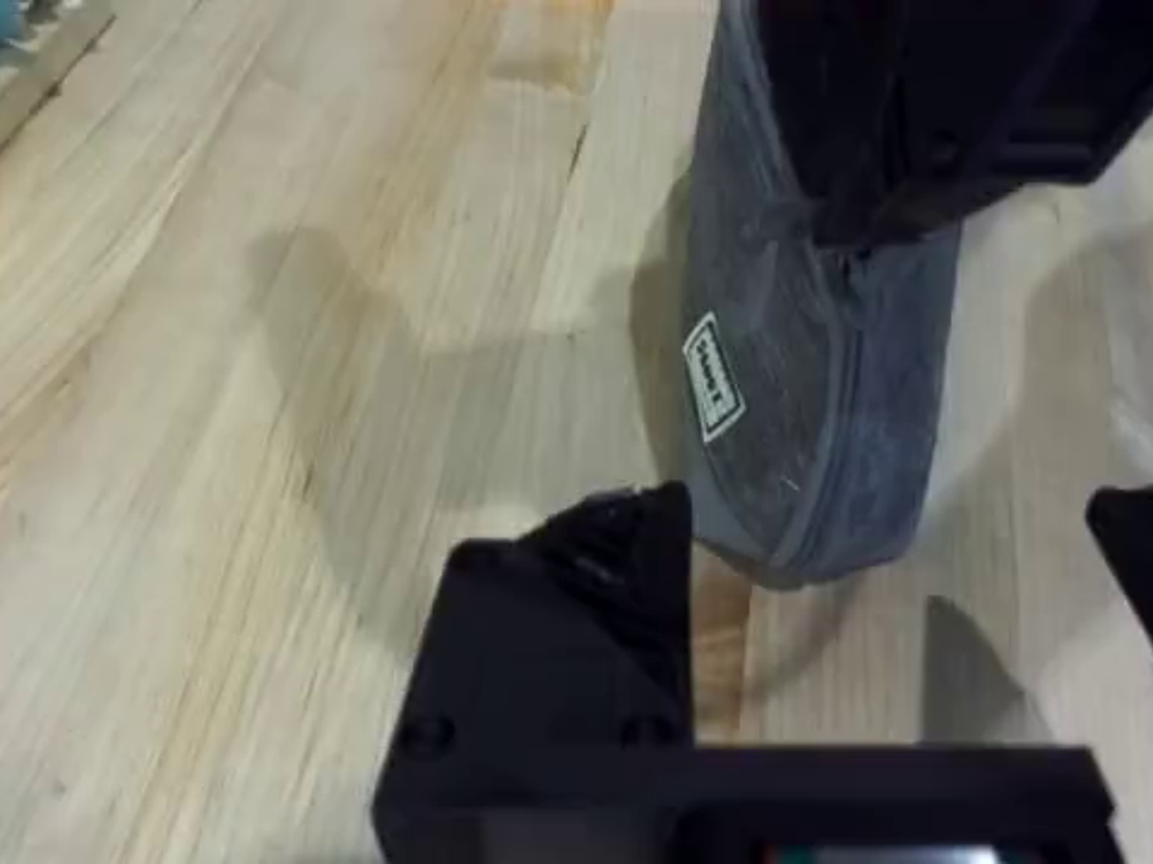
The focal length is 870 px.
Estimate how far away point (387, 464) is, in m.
0.285
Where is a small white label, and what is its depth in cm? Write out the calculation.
Pixel: (719, 399)
Edges: (701, 322), (725, 430)
Span in pixels = sqrt((725 - 701)^2 + (430 - 322)^2) = 111 px
Actual span: about 3.6 cm
Depth = focal length * actual span / span in pixels = 870 * 3.6 / 111 = 28.2 cm
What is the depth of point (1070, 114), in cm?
13.8
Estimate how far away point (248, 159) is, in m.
0.334
